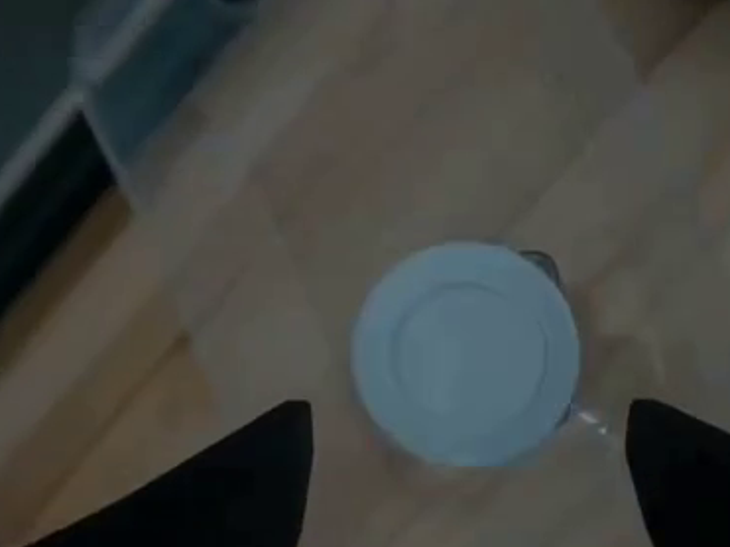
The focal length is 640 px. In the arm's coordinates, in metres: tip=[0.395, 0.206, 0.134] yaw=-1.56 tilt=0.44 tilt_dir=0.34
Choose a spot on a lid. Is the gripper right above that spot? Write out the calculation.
Lid: at (469, 353)
Spot straight below the gripper: (481, 425)
Error right in the image ≈ -0.002 m
Error up in the image ≈ 0.014 m
Image right, in the arm's axes = (cos(yaw), sin(yaw)) = (cos(-1.56), sin(-1.56)) = (0.011, -1.000)
Image up, in the arm's axes = (-sin(yaw), cos(yaw)) = (1.000, 0.011)
Move = error right × image right + error up × image up = -0.002 × (0.011, -1.000) + 0.014 × (1.000, 0.011) = (0.014, 0.002) m
Goal = tip + move = (0.395, 0.206) + (0.014, 0.002) = (0.409, 0.208) m
Distance to move = √(0.014² + 0.002²) = 0.014 m
Lined up (within 0.02 m)? 0.014 < 0.02, so yes
